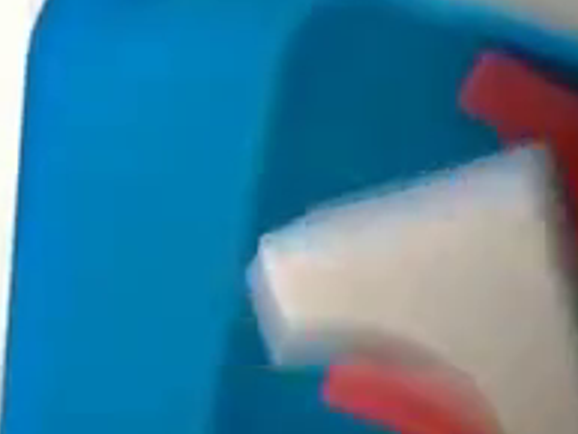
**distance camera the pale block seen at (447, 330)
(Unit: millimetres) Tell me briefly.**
99 mm or so.

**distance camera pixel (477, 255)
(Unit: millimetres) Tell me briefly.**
98 mm or so.

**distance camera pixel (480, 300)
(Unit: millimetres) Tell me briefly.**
98 mm or so.

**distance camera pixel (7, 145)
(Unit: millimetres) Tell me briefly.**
190 mm or so.

